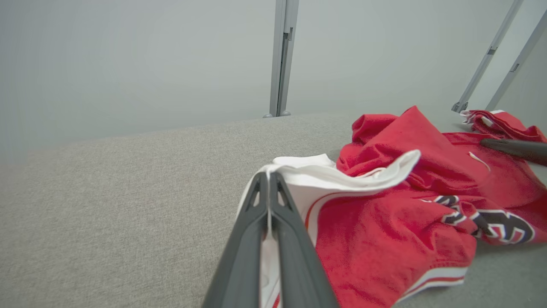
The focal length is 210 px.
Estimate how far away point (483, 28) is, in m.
0.83
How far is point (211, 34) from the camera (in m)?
0.55
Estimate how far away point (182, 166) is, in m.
0.28
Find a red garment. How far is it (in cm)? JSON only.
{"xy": [398, 242], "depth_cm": 14.7}
